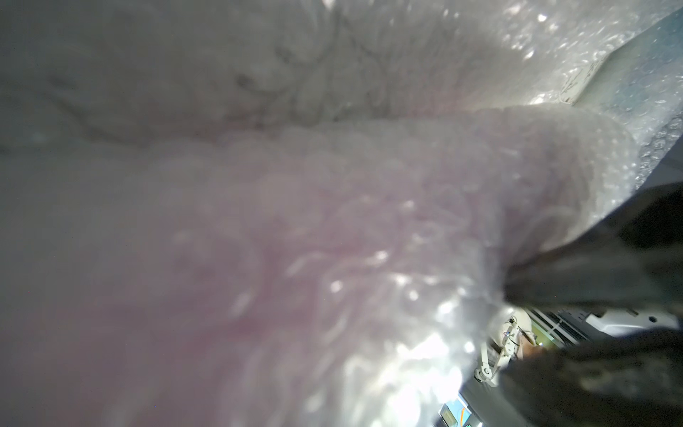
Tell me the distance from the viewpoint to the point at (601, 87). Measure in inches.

Around 9 inches

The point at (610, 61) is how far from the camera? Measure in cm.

Around 22 centimeters

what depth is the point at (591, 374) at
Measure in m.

Around 0.07 meters

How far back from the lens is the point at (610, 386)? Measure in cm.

Around 6 centimeters

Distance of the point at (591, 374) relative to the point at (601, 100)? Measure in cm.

Around 28 centimeters

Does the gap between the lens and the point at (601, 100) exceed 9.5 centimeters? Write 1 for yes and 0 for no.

1

